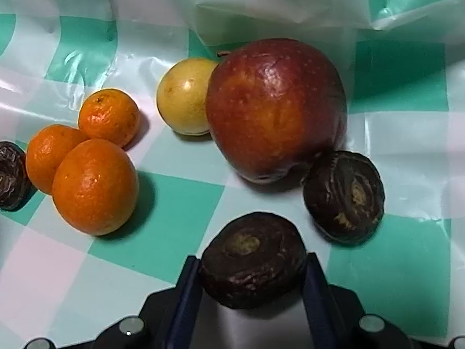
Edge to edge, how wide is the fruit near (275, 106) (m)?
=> About 0.059 meters.
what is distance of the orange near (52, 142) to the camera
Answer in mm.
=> About 146 millimeters.
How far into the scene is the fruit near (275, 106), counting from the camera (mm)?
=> About 116 millimeters.
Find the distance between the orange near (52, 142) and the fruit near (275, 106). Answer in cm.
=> About 11.9 centimeters.
